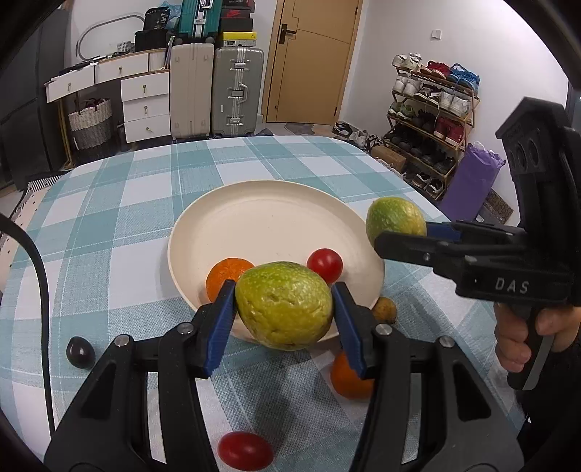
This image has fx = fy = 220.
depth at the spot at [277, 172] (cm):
38.5
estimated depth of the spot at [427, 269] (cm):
25.3
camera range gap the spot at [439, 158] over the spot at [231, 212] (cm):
115.8
